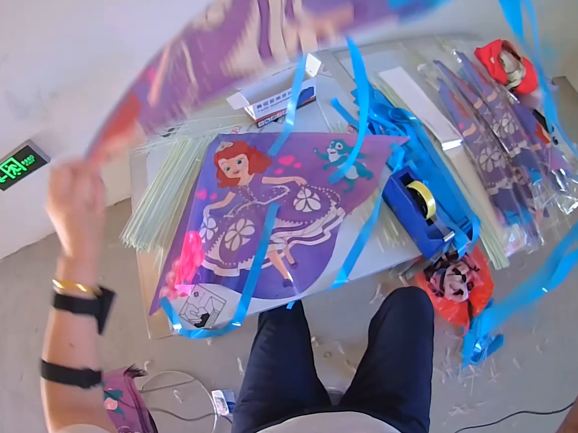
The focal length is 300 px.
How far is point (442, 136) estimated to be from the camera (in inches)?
31.71

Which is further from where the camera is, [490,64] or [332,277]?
[490,64]

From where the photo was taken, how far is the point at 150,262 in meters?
0.742

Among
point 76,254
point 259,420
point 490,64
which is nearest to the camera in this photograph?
point 76,254

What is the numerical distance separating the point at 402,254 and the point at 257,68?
0.578m

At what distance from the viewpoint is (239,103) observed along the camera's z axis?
0.796m

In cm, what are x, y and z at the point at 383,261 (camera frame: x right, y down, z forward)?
(22.6, 10.6, 69.5)

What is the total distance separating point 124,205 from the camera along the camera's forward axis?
1.363 m

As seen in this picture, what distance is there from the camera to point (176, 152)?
34.38 inches

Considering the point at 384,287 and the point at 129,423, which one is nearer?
the point at 129,423

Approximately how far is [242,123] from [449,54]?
0.830 m

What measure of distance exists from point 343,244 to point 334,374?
58.1 centimetres

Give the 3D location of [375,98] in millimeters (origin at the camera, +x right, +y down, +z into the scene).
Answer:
(284, -380, 900)

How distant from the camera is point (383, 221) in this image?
0.719 metres

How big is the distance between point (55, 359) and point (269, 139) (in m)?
0.769

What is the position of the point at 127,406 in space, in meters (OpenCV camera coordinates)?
(-0.412, 0.505, 0.599)

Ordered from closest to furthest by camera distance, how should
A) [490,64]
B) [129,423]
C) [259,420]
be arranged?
[259,420] → [129,423] → [490,64]

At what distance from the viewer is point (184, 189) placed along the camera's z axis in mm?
813

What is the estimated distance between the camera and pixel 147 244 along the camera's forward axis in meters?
0.762

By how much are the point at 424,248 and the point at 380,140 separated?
0.327 metres

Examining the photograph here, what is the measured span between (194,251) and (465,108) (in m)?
0.919

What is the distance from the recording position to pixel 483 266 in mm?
941

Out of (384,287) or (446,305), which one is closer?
(446,305)
